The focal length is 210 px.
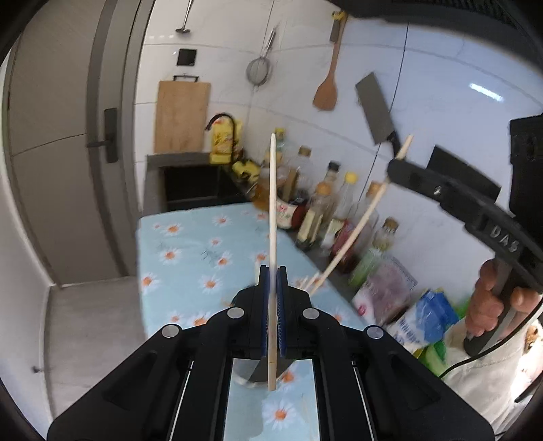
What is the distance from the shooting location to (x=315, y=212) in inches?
20.95

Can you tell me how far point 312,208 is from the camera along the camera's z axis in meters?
0.538

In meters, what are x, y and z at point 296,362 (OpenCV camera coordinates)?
(0.046, 0.258, 0.315)

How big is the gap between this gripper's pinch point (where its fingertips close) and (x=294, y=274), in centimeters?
39.3

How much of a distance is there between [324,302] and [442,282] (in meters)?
0.285

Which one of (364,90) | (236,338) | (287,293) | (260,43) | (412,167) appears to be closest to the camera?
(236,338)

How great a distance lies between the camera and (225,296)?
41.6cm

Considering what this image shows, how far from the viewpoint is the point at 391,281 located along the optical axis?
1.217ft

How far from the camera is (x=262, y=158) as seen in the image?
0.953 m

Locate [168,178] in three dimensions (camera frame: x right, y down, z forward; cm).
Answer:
(-50.1, -20.5, 92.8)

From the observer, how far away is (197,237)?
21.64 inches

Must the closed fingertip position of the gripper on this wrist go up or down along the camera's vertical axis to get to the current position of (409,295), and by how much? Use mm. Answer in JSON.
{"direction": "down", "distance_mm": 112}

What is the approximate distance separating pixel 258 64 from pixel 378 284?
97.7 cm

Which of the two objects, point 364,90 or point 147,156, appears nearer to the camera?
point 364,90

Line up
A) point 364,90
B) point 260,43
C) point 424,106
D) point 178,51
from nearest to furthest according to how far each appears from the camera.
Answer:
point 424,106 → point 364,90 → point 178,51 → point 260,43

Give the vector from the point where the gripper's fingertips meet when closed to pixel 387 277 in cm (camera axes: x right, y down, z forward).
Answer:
(24.6, 8.5, 25.2)

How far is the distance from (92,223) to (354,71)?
4.725 ft

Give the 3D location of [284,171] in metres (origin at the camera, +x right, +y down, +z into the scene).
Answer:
(0.044, -0.156, 0.645)

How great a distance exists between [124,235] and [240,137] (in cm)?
92.2

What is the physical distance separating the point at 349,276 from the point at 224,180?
2.432 feet

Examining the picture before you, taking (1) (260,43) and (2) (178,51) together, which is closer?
(2) (178,51)

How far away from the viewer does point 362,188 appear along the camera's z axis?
1.660 ft

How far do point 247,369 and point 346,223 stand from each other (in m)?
0.401

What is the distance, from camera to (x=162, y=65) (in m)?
0.660

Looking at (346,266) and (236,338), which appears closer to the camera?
(236,338)

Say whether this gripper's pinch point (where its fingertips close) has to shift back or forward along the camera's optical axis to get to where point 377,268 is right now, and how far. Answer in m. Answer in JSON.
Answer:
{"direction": "forward", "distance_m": 0.281}

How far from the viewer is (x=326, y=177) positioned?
0.544m
